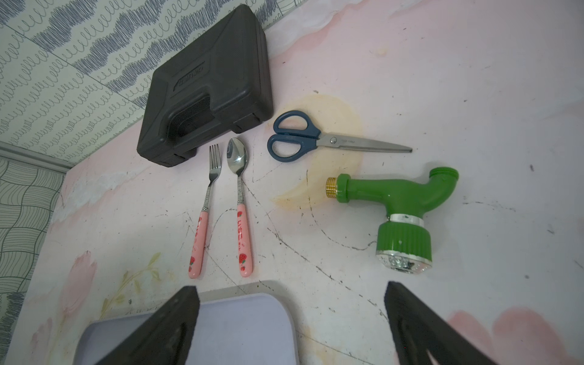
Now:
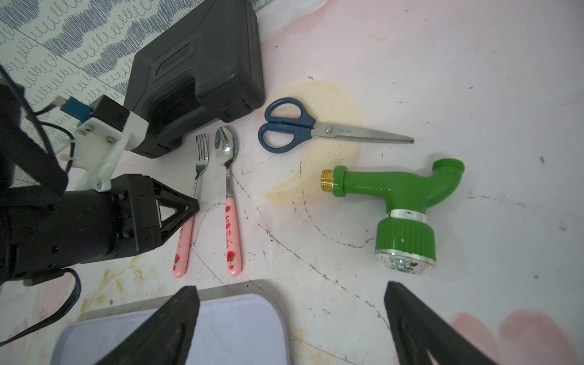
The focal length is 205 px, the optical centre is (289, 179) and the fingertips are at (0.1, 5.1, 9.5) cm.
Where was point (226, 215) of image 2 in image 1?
[237, 220]
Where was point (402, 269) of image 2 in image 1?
[401, 269]
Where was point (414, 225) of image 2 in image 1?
[411, 228]
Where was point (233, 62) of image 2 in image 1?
[245, 79]
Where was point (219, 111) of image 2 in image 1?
[231, 123]
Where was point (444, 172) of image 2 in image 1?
[440, 179]
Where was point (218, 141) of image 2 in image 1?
[230, 151]
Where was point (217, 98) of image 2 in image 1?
[230, 112]
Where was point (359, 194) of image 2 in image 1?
[361, 200]
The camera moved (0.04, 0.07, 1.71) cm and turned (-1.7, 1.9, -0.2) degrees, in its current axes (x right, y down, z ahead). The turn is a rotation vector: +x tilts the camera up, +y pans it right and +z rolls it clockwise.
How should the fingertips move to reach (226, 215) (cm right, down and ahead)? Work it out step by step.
Same point in image 1: (237, 220)
Lens distortion: small
Without the rotation = (237, 220) rotated by (1.7, -1.9, 0.2) degrees = (230, 214)
Disparity in x = 230 - 226 = 4 px, too small to triangulate
Depth by eye ≈ 23.9 cm
Right of the camera ≈ -7.4 cm
Down from the camera ≈ 4.0 cm
From the fingertips = (right, down, depth) - fingertips = (-7.4, 4.0, 23.9) - (0.1, 5.1, 9.5) = (-7.5, -1.1, 14.4) cm
Would the fingertips close on that exact spot? no
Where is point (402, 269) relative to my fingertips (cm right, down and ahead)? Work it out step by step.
Same point in image 1: (401, 269)
Lens distortion: small
Without the rotation = (401, 269) rotated by (1.7, -1.9, 0.2) degrees = (391, 261)
Disparity in x = 391 - 402 = -11 px
Pixels from centre = 391 - 289 = 102 px
Depth = (focal length * move right - pixels from centre * move ahead) / disparity = (205 * 0.04 - 102 * 1.71) / (-11) = (8.2 - 174.42) / (-11) = -166.22 / (-11) = 15.1 cm
Right of the camera ≈ 8.4 cm
Down from the camera ≈ 6.2 cm
From the fingertips = (right, down, depth) - fingertips = (8.4, 6.2, 15.1) - (0.1, 5.1, 9.5) = (8.3, 1.1, 5.6) cm
Would the fingertips close on that exact spot? no
